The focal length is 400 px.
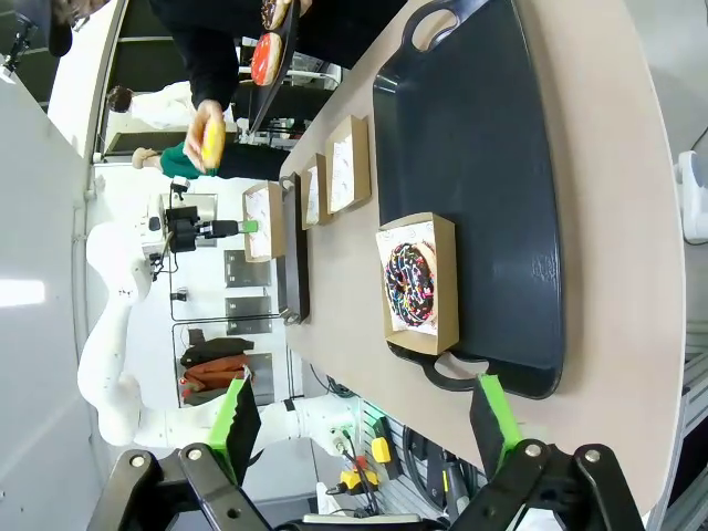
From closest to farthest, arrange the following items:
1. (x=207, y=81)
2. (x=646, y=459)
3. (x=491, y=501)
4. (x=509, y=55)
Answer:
(x=491, y=501), (x=646, y=459), (x=509, y=55), (x=207, y=81)

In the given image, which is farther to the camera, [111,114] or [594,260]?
[111,114]

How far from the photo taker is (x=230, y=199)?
14.440ft

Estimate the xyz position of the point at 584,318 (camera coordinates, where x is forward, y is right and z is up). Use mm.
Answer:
(268, 173, -33)

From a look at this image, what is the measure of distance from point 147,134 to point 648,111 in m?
5.336

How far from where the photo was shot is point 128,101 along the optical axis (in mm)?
2170

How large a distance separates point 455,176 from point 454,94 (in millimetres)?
92

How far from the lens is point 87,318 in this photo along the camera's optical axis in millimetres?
3808

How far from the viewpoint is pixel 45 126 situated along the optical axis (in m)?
2.617

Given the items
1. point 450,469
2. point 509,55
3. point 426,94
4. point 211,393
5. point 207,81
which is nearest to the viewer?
point 509,55

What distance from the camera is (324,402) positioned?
1.110 metres

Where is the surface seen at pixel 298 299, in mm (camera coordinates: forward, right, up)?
(970, -140, -61)

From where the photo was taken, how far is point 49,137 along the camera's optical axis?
2729mm

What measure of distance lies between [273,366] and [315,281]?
3.846 meters

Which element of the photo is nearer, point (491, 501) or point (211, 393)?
point (491, 501)

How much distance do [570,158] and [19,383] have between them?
339.5 centimetres

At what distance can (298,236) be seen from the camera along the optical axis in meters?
0.983

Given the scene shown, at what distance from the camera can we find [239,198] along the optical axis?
174.98 inches

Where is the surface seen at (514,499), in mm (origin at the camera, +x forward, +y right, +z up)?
(72, 34, -48)

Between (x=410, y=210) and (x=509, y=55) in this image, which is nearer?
(x=509, y=55)

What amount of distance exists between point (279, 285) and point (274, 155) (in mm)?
2111

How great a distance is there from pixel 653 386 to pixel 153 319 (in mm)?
4614

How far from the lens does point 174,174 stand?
2766mm
